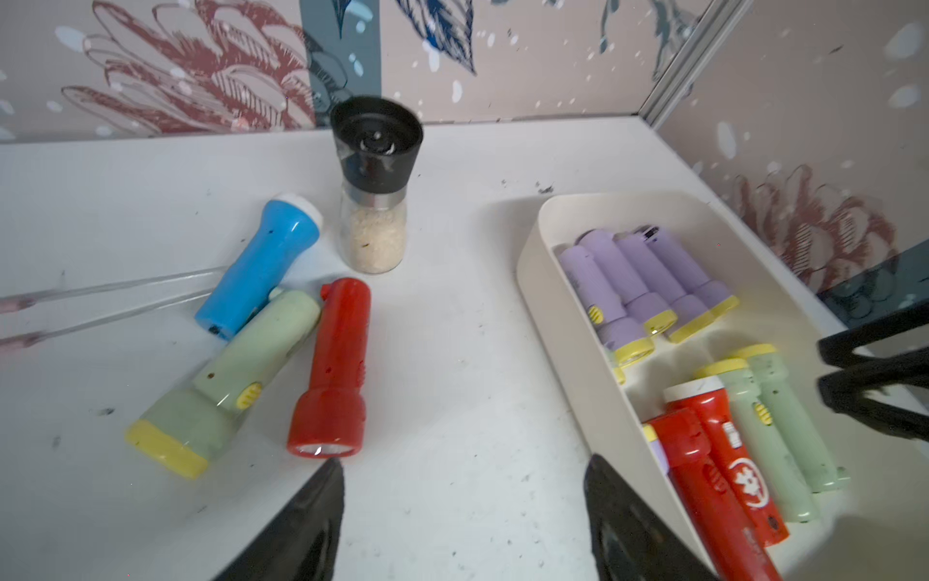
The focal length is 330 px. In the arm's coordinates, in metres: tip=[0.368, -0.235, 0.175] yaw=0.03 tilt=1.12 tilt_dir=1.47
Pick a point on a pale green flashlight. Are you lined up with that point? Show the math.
Pale green flashlight: pixel (237, 373)
Going straight down, the gripper lands at: (401, 510)
Gap right in the picture ≈ -0.114 m
Gap up in the picture ≈ 0.064 m
Picture right, in the arm's axes = (cos(yaw), sin(yaw)) = (cos(0.03), sin(0.03)) = (1.000, 0.030)
Picture up, in the arm's axes = (-sin(yaw), cos(yaw)) = (-0.030, 1.000)
Move = gap right × picture right + gap up × picture up = -0.114 × (1.000, 0.030) + 0.064 × (-0.030, 1.000) = (-0.116, 0.061) m
New position = tip + move = (0.368, -0.235) + (-0.116, 0.061) = (0.252, -0.174) m
Length of the move = √((-0.116)² + 0.061²) = 0.131 m
Lined up (within 0.02 m)? 0.131 ≥ 0.02, so no
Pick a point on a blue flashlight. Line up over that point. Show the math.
Blue flashlight: pixel (261, 266)
Going straight down, the gripper lands at: (401, 510)
Gap right in the picture ≈ -0.126 m
Gap up in the picture ≈ 0.142 m
Picture right, in the arm's axes = (cos(yaw), sin(yaw)) = (cos(0.03), sin(0.03)) = (1.000, 0.030)
Picture up, in the arm's axes = (-sin(yaw), cos(yaw)) = (-0.030, 1.000)
Move = gap right × picture right + gap up × picture up = -0.126 × (1.000, 0.030) + 0.142 × (-0.030, 1.000) = (-0.130, 0.138) m
New position = tip + move = (0.368, -0.235) + (-0.130, 0.138) = (0.238, -0.097) m
Length of the move = √((-0.130)² + 0.138²) = 0.190 m
Lined up before the move (within 0.02 m)? 0.190 ≥ 0.02, so no
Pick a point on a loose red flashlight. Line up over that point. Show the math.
Loose red flashlight: pixel (334, 361)
Going straight down, the gripper lands at: (401, 510)
Gap right in the picture ≈ -0.059 m
Gap up in the picture ≈ 0.078 m
Picture right, in the arm's axes = (cos(yaw), sin(yaw)) = (cos(0.03), sin(0.03)) = (1.000, 0.030)
Picture up, in the arm's axes = (-sin(yaw), cos(yaw)) = (-0.030, 1.000)
Move = gap right × picture right + gap up × picture up = -0.059 × (1.000, 0.030) + 0.078 × (-0.030, 1.000) = (-0.061, 0.076) m
New position = tip + move = (0.368, -0.235) + (-0.061, 0.076) = (0.307, -0.159) m
Length of the move = √((-0.061)² + 0.076²) = 0.097 m
Lined up before the move (within 0.02 m)? 0.097 ≥ 0.02, so no
